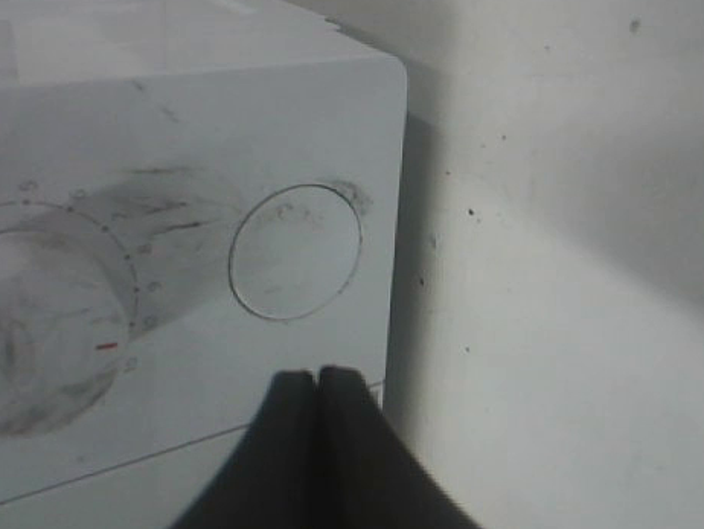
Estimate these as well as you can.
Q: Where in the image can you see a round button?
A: (294,250)
